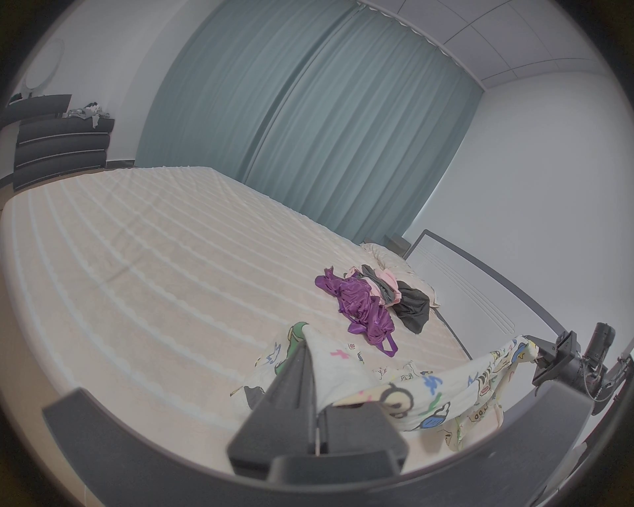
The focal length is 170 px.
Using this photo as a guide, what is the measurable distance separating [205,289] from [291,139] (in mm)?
1502

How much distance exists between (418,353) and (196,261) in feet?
2.502

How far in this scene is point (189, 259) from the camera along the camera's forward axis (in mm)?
359

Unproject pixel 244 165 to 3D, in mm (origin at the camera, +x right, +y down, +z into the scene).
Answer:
(-672, -827, 1430)

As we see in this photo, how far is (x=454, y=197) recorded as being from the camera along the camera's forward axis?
4.045 ft

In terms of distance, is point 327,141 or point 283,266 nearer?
point 283,266

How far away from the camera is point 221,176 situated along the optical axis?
1127 mm

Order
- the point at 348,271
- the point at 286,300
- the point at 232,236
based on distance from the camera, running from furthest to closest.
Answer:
the point at 348,271
the point at 232,236
the point at 286,300

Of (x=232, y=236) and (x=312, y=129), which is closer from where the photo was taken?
(x=232, y=236)

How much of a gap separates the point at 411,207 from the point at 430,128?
0.864 m

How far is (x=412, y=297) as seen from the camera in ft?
2.020

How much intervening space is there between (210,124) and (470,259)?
2.426 meters

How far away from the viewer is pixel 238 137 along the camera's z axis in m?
1.316

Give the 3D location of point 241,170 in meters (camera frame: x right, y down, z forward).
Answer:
(-0.699, -0.786, 1.447)

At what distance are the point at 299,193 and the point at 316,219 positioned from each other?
0.964 ft

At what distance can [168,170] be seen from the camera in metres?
0.735

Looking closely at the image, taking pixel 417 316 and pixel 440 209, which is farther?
pixel 440 209

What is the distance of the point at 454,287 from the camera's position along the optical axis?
36.06 inches

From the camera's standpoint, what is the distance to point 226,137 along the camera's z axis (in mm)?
1309

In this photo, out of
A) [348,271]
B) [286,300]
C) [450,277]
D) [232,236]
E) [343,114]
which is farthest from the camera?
[343,114]

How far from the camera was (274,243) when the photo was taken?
685 mm

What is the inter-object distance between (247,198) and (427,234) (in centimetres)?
149.9

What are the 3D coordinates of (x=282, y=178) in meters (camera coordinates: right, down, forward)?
(-0.310, -0.694, 1.487)
